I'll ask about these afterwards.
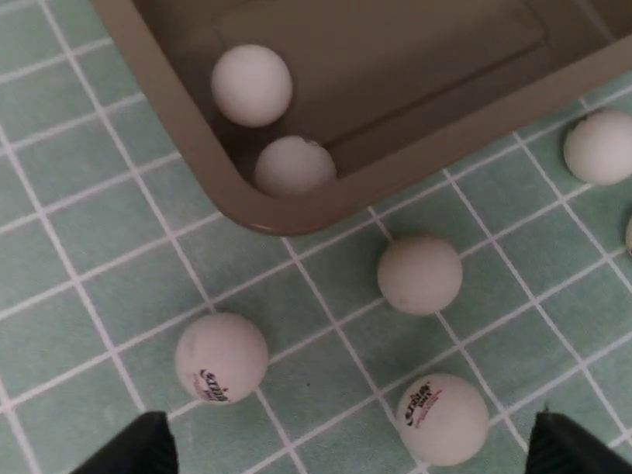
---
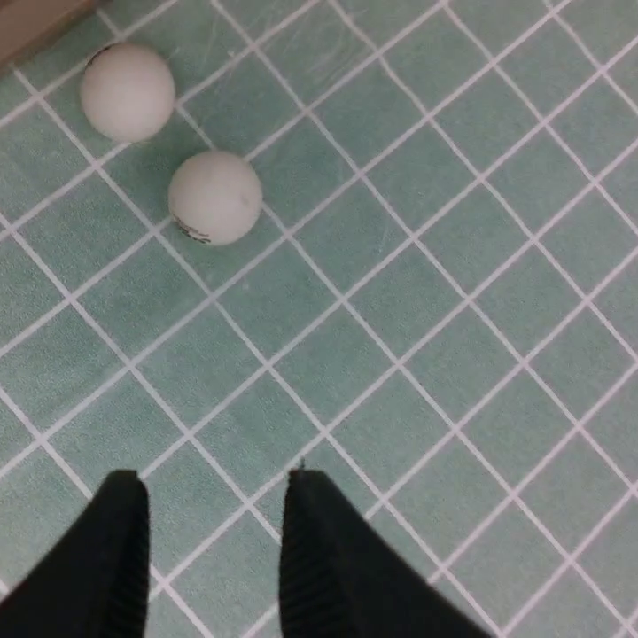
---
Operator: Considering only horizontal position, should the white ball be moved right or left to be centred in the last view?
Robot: Right
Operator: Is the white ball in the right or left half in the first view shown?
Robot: Right
